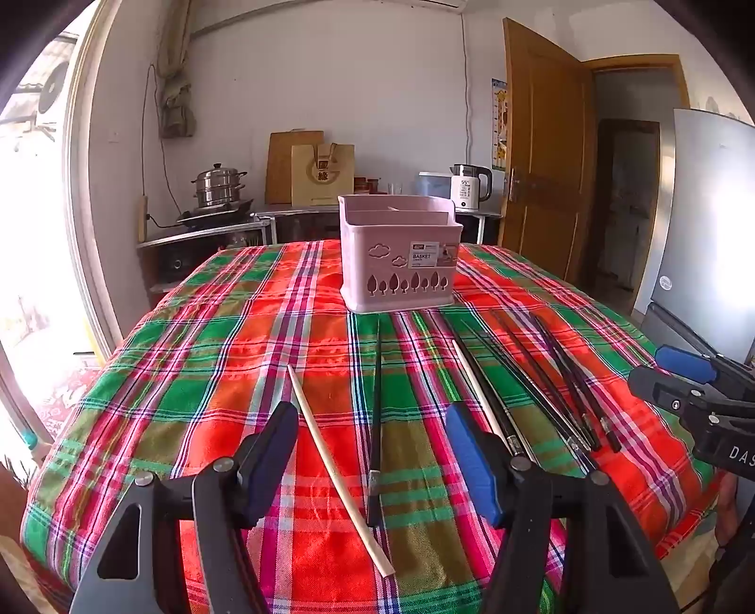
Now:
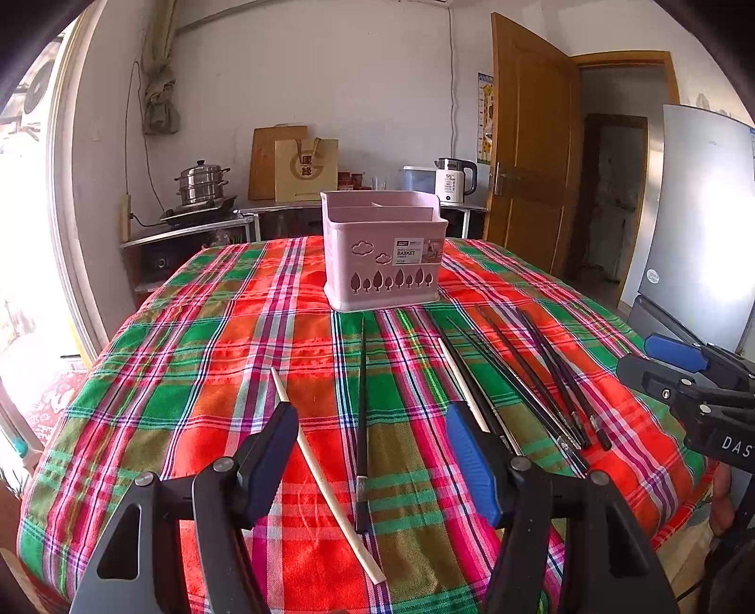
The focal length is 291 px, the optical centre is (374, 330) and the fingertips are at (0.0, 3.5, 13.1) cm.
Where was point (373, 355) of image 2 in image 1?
[388, 355]
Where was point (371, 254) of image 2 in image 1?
[388, 257]
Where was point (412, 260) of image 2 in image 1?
[428, 263]
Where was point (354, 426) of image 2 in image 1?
[368, 422]
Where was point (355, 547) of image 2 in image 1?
[365, 540]
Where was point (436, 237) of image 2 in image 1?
[451, 241]
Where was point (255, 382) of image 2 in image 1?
[271, 378]
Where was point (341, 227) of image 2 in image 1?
[358, 230]
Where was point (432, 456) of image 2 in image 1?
[444, 453]
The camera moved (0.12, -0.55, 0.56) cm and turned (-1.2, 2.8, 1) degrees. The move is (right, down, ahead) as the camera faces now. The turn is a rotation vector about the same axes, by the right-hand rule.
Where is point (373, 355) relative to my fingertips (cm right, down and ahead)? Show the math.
Same point in image 1: (388, 355)
Lens distortion: small
Corrected for the turn = (388, 355) rotated by (1.2, -2.8, -1) degrees = (374, 349)
Disparity in y = 349 − 355 = -6 px, too small to triangulate
Depth by eye ≈ 27.9 cm
Right of the camera = (x − centre x) × depth ÷ focal length = (373 − 374) × 27.9 ÷ 291 = -0.1 cm
Down from the camera = (y − centre y) × depth ÷ focal length = (355 − 330) × 27.9 ÷ 291 = 2.4 cm
Offset = (right, down, depth) − fingertips = (-0.1, 2.4, 27.9) − (0.0, 3.5, 13.1) = (-0.1, -1.1, 14.8) cm
Between the fingers? no
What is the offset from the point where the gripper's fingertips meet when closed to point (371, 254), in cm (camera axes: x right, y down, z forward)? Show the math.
Same point in image 1: (388, 257)
Lens distortion: small
Corrected for the turn = (388, 257) rotated by (1.2, -2.8, -1) degrees = (372, 250)
Disparity in y = 250 − 254 = -4 px, too small to triangulate
Depth by eye ≈ 32.8 cm
Right of the camera = (x − centre x) × depth ÷ focal length = (371 − 374) × 32.8 ÷ 291 = -0.3 cm
Down from the camera = (y − centre y) × depth ÷ focal length = (254 − 330) × 32.8 ÷ 291 = -8.6 cm
Offset = (right, down, depth) − fingertips = (-0.3, -8.6, 32.8) − (0.0, 3.5, 13.1) = (-0.3, -12.1, 19.7) cm
Between the fingers? no
